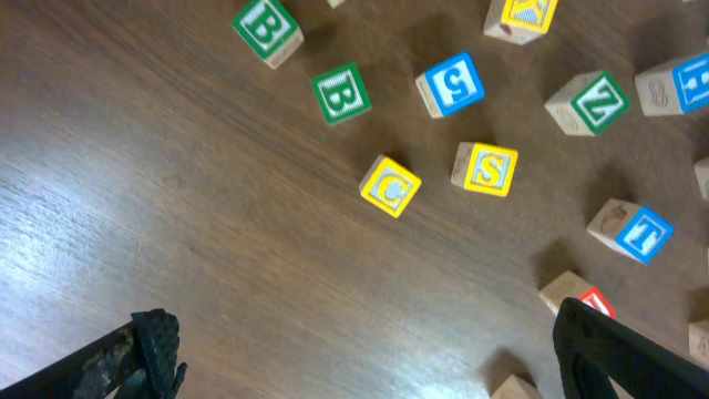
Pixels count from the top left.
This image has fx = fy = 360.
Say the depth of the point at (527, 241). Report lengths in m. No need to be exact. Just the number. 0.28
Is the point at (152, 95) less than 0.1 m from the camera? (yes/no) No.
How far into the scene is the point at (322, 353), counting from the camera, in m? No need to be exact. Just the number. 0.29
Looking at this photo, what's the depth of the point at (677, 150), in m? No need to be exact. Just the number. 0.26
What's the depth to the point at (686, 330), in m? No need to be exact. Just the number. 0.29
